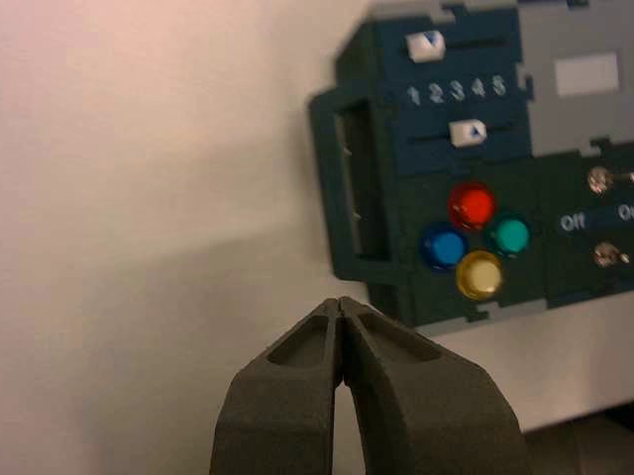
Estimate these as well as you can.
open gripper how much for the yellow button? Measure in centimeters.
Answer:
~3.0 cm
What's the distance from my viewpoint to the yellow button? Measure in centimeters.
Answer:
~28.3 cm
